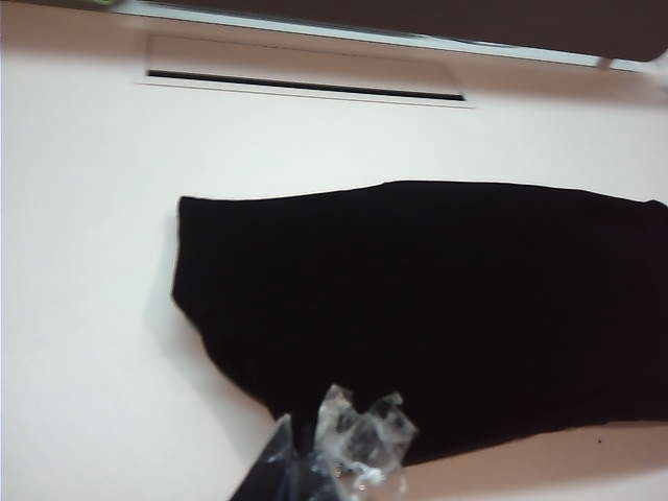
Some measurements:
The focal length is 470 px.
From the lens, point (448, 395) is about 28.8 centimetres away.
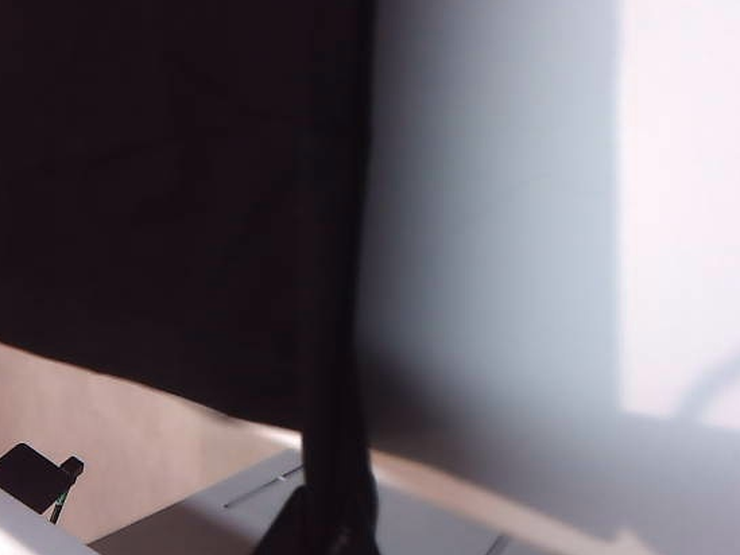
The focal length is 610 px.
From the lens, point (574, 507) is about 13.1 centimetres away.
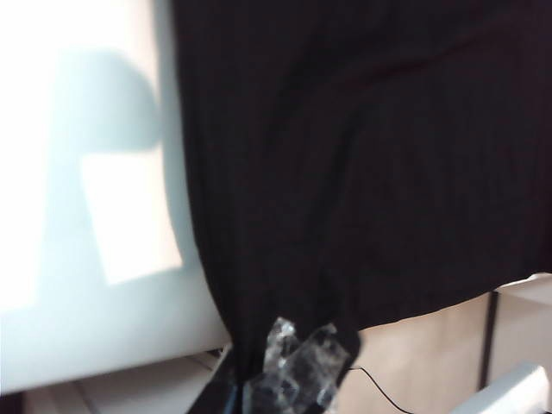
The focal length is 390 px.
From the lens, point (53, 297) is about 11.0 centimetres away.
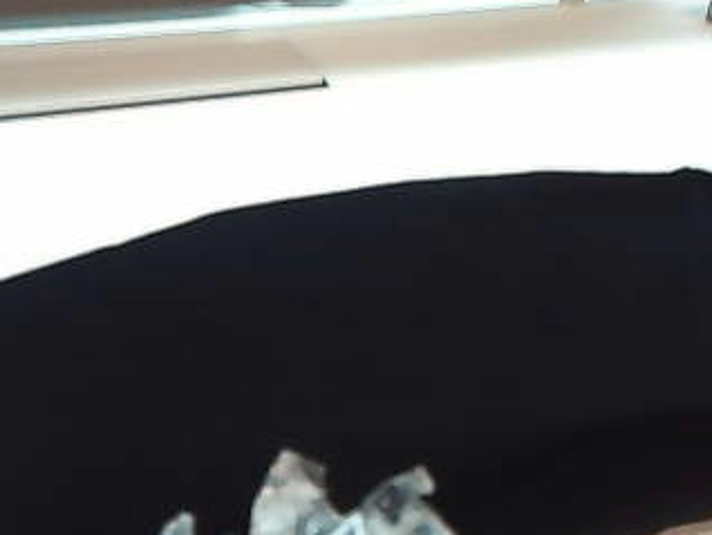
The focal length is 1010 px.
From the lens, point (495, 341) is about 42.1 centimetres away.
